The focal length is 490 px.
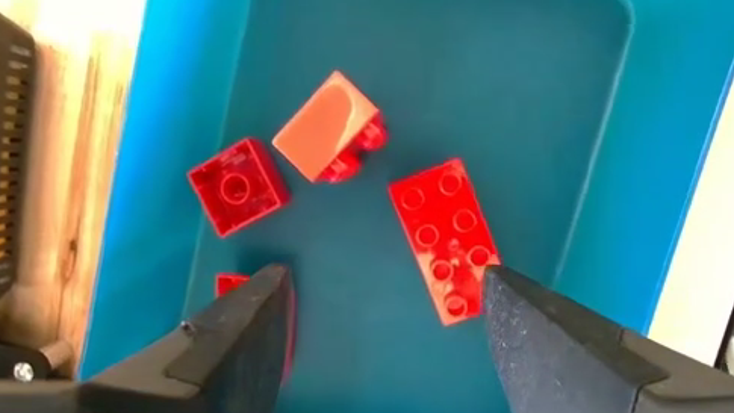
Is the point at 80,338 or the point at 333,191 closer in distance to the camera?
the point at 333,191

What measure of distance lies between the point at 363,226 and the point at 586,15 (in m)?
0.133

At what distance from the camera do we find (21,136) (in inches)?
9.08

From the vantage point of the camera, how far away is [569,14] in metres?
0.212

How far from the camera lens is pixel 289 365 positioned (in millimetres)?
237

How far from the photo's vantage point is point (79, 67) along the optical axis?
0.764ft

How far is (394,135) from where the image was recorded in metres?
0.223

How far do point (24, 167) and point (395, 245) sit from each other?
0.189 m

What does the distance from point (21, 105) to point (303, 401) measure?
197 mm

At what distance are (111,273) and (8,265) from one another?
107mm

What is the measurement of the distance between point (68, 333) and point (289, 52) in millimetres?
184

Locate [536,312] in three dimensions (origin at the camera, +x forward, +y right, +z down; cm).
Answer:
(8.4, 2.9, 1.8)

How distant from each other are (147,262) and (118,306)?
2.1cm

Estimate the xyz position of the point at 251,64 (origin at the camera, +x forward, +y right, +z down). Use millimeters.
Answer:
(225, -53, -66)

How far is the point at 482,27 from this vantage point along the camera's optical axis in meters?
0.216

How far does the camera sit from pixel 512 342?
93 millimetres

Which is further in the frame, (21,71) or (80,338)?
(80,338)

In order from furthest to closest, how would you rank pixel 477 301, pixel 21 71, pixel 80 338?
pixel 80 338 > pixel 21 71 > pixel 477 301

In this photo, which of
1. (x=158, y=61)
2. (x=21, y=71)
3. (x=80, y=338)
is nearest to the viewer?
(x=158, y=61)

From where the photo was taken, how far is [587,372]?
0.071 metres

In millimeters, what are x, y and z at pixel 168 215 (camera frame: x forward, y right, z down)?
(206, -84, 4)

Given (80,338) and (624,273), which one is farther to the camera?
(80,338)

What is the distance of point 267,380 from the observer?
0.281 feet
